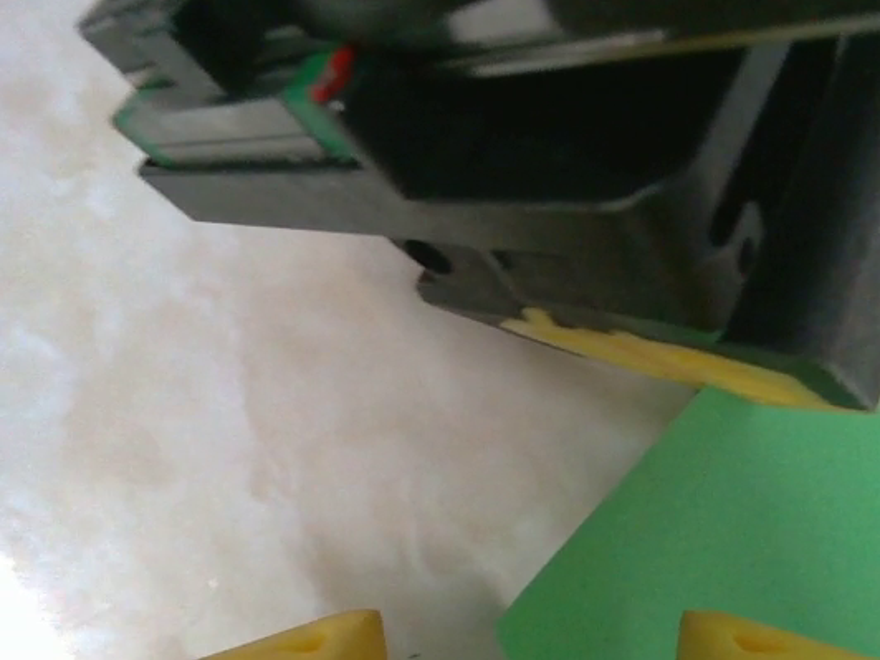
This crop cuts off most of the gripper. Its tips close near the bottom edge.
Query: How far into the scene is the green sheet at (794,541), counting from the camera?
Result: 14.0 centimeters
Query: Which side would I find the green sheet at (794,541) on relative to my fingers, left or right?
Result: right
